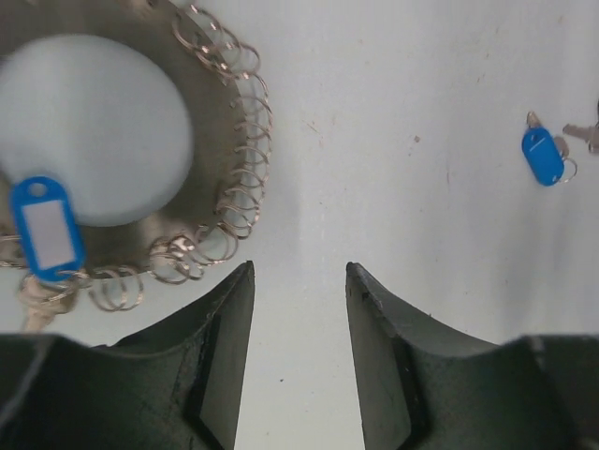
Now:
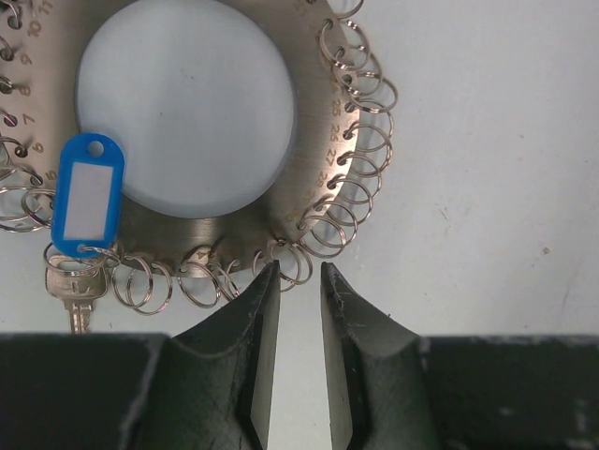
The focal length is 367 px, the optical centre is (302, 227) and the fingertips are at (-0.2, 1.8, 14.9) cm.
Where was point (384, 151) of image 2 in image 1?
[264, 114]
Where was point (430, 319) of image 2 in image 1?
[334, 227]
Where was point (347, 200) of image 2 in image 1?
[249, 163]
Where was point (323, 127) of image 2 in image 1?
[210, 105]
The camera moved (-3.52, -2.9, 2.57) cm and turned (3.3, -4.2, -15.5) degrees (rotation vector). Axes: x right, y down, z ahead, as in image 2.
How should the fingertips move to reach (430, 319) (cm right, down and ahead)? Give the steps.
Match in image 1: (334, 227)
Lens distortion: small
With the camera's turn undone = (334, 227) rotated by (-3.3, 4.2, 15.5) degrees = (357, 260)
Disparity in x = 357 − 430 = -73 px
Pixels from centre = 357 − 302 = 55 px
Depth = (focal length × move right − pixels from centre × move ahead) ÷ disparity = (367 × (-3.52) − 55 × 2.57) ÷ (-73) = (-1291.84 − 141.35) ÷ (-73) = -1433.19 ÷ (-73) = 19.6 cm
Right of the camera = (x − centre x) × depth ÷ focal length = (430 − 302) × 19.6 ÷ 367 = 6.8 cm
Down from the camera = (y − centre y) × depth ÷ focal length = (319 − 227) × 19.6 ÷ 367 = 4.9 cm
Offset = (right, down, depth) − fingertips = (6.8, 4.9, 19.6) − (-0.2, 1.8, 14.9) = (7.0, 3.1, 4.7) cm
Between the fingers? no
